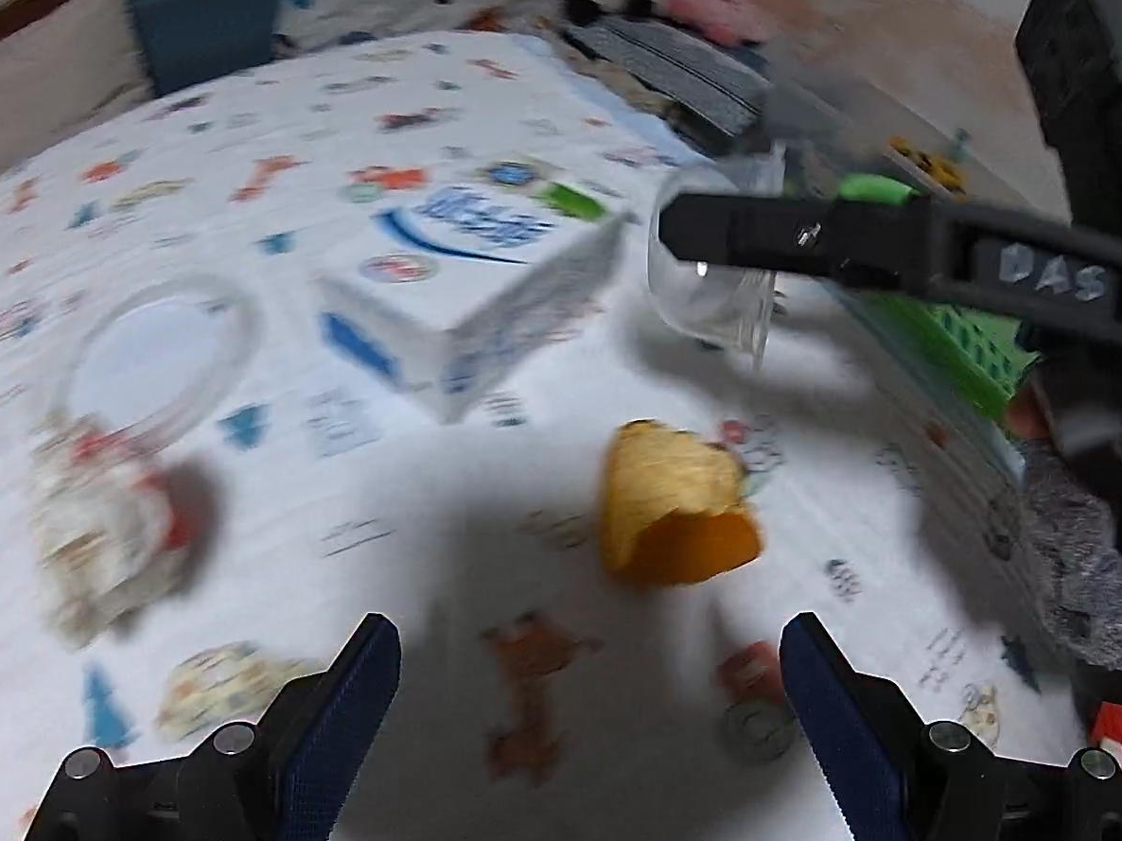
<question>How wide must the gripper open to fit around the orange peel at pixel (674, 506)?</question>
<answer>About 4.3 centimetres, judging by the image.</answer>
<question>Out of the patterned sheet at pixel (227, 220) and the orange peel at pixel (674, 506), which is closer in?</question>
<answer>The orange peel is closest.</answer>
